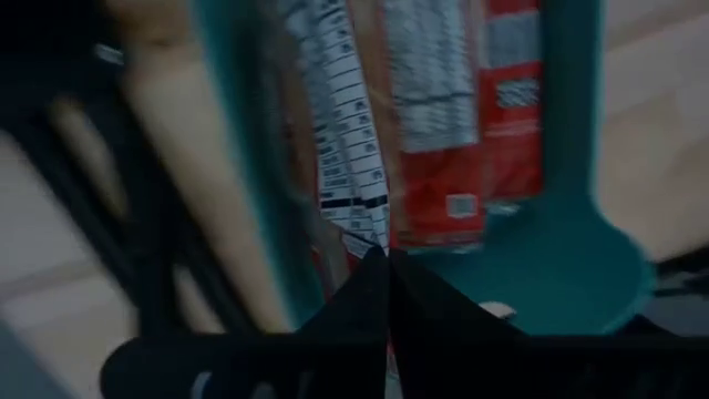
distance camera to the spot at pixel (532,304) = 20.2 centimetres
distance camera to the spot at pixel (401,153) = 19.5 centimetres
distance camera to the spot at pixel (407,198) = 20.6 centimetres
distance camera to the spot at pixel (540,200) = 24.3 centimetres
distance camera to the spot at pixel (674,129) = 27.9 centimetres
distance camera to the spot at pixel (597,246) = 20.5 centimetres
